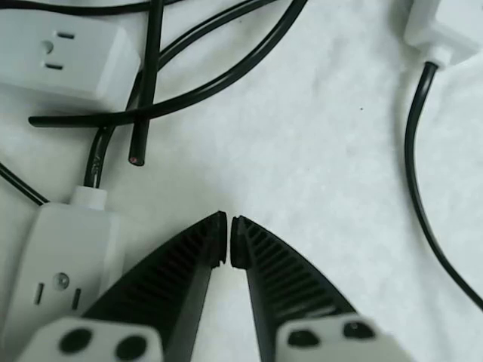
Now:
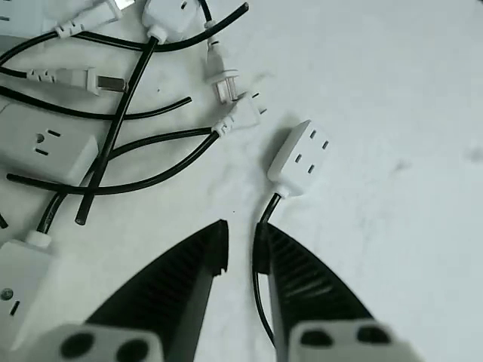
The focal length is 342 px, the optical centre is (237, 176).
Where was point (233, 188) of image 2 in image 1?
[353, 73]
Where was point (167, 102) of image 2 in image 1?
out of view
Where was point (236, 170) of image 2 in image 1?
[352, 43]
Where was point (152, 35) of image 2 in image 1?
out of view
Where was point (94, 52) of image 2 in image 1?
out of view
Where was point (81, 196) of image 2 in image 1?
[132, 125]
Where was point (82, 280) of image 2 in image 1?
hidden
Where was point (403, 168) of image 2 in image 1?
out of view
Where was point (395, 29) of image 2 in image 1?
out of view
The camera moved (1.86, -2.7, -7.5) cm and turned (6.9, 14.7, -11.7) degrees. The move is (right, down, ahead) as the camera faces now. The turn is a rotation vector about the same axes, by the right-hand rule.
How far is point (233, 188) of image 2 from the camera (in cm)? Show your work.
Match in image 1: (353, 73)
Lens distortion: small
With the camera's turn undone = (353, 73) rotated by (-6.9, -14.7, 11.7) degrees = (273, 136)
Shift in y = 136 - 188 = -52 px
Pixels from centre = 136 - 176 = -40 px
Depth = (focal length * move down - pixels from centre * move ahead) / shift = (342 * (-2.7) - (-40) * (-7.5)) / (-52) = (-923.4 - 300) / (-52) = -1223.4 / (-52) = 23.5 cm
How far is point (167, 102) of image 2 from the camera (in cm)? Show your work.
Match in image 1: out of view, so can't triangulate
Depth by eye ≈ 22.5 cm
